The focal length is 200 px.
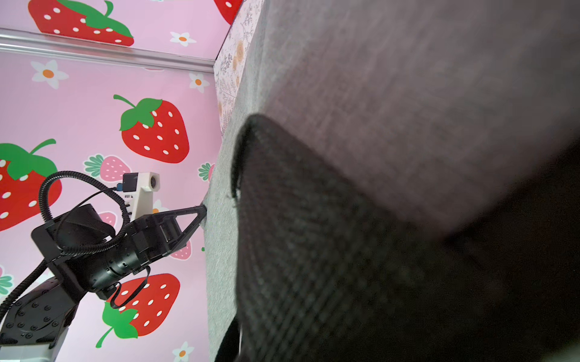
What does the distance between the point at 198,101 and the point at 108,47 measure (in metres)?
0.237

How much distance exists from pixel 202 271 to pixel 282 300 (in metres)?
0.714

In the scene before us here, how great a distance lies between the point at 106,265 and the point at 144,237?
0.067m

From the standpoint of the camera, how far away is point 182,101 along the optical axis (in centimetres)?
64.3

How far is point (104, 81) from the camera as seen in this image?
1.783 ft

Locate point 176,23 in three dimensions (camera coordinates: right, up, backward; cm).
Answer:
(-25.9, 33.9, -47.8)

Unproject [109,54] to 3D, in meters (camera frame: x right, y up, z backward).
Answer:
(-0.462, 0.299, -0.528)

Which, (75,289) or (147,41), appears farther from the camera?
(147,41)

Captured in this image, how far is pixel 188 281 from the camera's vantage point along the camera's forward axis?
0.662 metres

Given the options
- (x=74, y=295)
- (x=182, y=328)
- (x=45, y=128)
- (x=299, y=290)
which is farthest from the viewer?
(x=182, y=328)

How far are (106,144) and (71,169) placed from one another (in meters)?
0.095

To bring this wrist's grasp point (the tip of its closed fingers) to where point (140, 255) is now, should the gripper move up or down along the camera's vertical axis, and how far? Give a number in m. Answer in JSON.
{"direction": "down", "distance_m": 0.050}

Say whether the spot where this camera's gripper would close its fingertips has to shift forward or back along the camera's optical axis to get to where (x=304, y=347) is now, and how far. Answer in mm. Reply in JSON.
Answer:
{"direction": "back", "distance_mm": 34}

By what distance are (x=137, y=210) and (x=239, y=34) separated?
36.3 centimetres

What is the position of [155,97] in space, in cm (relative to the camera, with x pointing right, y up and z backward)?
(-39.0, 22.3, -60.4)

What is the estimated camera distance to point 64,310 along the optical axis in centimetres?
26.7

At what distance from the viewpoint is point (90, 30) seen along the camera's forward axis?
46.7 centimetres

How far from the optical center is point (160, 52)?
574 mm

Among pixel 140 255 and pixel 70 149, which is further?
pixel 70 149

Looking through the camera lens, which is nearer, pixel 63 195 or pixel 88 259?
pixel 88 259

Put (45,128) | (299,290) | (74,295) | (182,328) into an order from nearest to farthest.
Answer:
(299,290) → (74,295) → (45,128) → (182,328)

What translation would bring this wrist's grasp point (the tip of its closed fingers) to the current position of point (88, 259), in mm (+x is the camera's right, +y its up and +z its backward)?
(-276, -55, -187)

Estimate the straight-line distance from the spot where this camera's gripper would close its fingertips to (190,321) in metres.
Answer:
0.763

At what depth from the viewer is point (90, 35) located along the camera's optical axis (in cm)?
48.4

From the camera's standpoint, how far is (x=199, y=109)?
668 millimetres

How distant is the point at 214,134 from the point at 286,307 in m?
0.692

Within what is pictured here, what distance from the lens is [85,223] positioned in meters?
0.275
